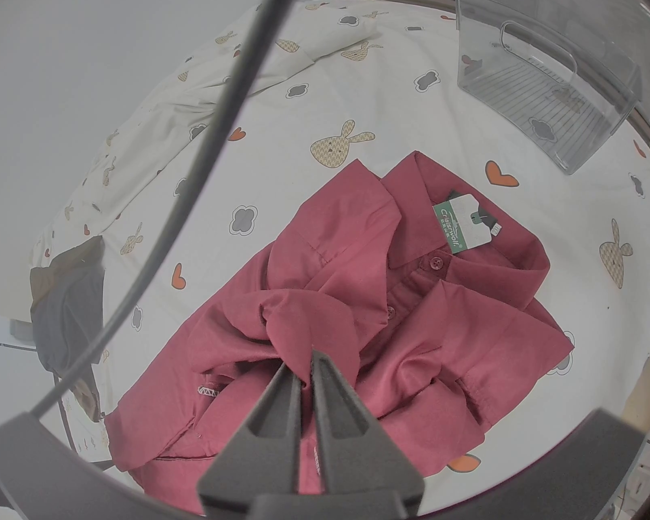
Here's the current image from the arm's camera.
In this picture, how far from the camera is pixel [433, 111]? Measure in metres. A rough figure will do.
0.23 m.
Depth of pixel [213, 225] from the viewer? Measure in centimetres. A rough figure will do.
28 cm.
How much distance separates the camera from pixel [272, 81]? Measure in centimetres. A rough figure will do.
33 cm.
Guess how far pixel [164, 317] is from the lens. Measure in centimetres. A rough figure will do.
27 cm.
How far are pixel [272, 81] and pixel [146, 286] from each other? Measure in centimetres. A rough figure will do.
46 cm.
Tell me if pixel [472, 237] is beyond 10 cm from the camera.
Yes.
